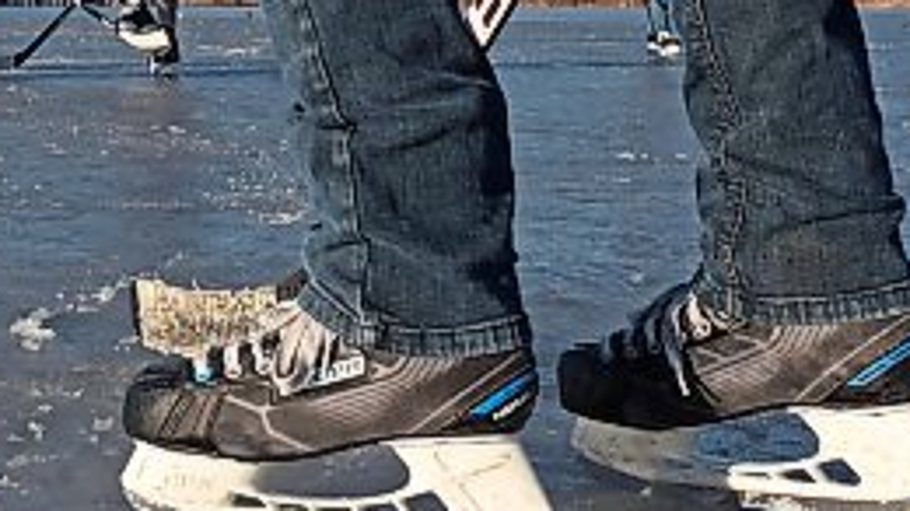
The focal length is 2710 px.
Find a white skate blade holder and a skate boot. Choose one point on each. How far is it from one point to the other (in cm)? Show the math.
White skate blade holder: pixel (355, 495), depth ≈ 204.6 cm
Skate boot: pixel (337, 446), depth ≈ 196.6 cm
Difference across the image ≈ 5.0 cm
Depth difference = 204.6 − 196.6 = 8.0 cm
Total distance = √(difference across the image² + depth difference²) = √(5.0² + 8.0²) = 9.4 cm
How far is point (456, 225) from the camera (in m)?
1.957
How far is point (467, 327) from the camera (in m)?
1.958
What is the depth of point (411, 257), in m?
1.955
